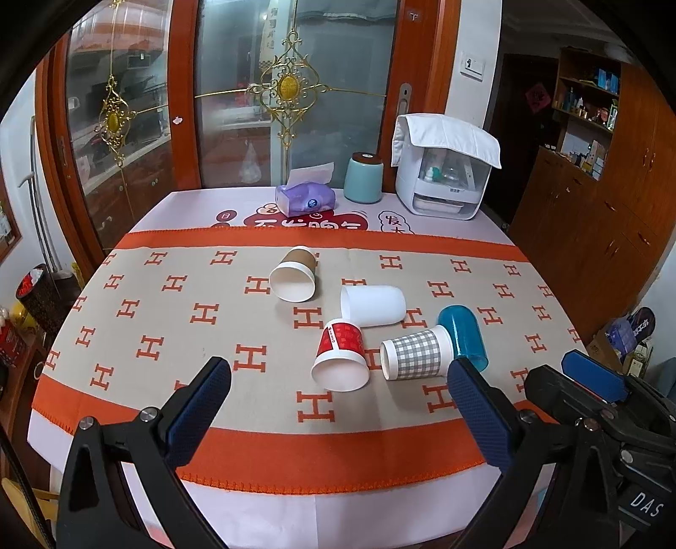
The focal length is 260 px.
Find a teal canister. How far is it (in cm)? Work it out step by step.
Pixel: (363, 178)
Edges: (345, 177), (383, 179)
Size in the image = √((383 - 345)² + (179 - 177)²) = 38 px
Real size ≈ 10.7 cm
Depth = focal length × real size / size in the image = 260 × 10.7 / 38 = 73.2 cm
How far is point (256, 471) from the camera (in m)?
0.233
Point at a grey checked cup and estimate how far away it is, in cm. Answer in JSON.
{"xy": [414, 354], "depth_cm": 30.9}
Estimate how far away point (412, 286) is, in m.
0.488
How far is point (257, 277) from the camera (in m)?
0.467
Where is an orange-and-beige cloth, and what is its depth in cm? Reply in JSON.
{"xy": [168, 320], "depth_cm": 37.0}
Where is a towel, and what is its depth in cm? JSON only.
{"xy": [451, 137], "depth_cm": 54.7}
